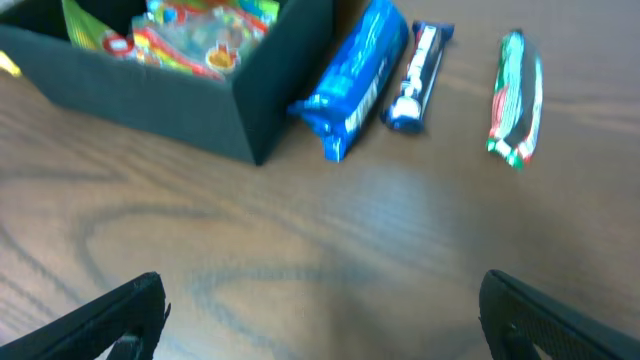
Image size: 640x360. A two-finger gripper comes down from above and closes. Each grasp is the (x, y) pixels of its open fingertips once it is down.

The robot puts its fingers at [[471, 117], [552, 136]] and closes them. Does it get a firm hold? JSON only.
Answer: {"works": true}

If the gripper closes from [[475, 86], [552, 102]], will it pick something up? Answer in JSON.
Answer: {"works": true}

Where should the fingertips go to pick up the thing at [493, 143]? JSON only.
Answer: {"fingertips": [[480, 90], [547, 105]]}

